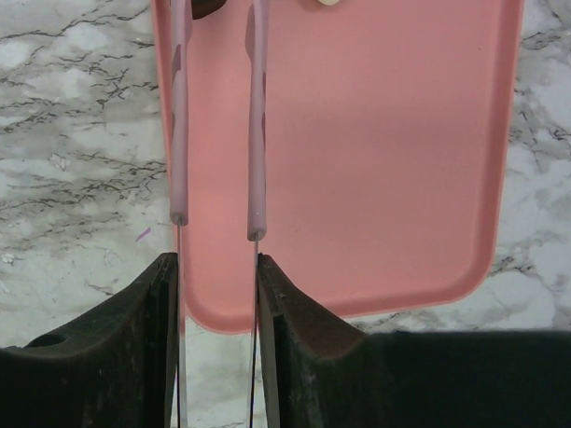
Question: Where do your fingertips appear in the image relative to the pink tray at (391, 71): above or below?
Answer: The fingertips appear below the pink tray at (391, 71) in the image.

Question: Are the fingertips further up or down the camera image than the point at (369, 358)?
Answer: In the camera image, the fingertips appear further up.

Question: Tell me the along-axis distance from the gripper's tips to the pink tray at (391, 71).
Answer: Depth-wise, along the approach, the pink tray lies in front of the fingers by 146 millimetres.

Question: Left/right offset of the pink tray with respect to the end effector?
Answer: The off-center distance of the pink tray from the gripper centerline is 104 millimetres right.

